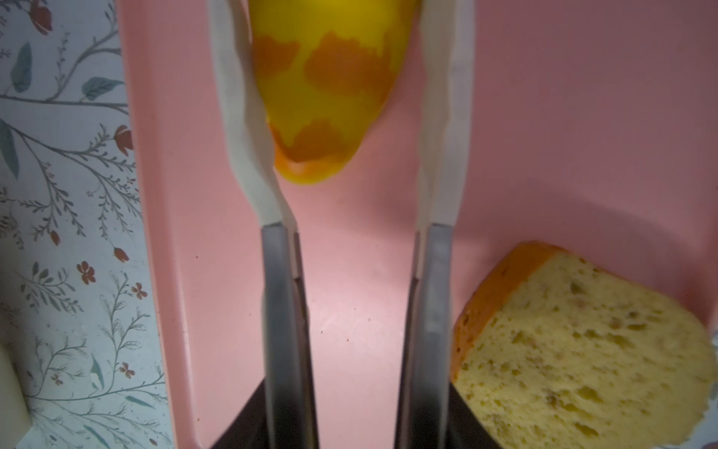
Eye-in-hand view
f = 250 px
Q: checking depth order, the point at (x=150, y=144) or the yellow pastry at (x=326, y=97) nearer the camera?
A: The yellow pastry at (x=326, y=97).
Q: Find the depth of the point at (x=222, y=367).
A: 173 millimetres.
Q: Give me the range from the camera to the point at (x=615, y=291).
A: 92 millimetres.
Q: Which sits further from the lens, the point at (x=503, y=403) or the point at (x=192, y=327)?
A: The point at (x=192, y=327).
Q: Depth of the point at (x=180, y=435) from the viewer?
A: 186 millimetres.
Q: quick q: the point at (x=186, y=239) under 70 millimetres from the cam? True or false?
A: False.
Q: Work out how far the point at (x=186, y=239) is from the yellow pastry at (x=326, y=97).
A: 129 millimetres.
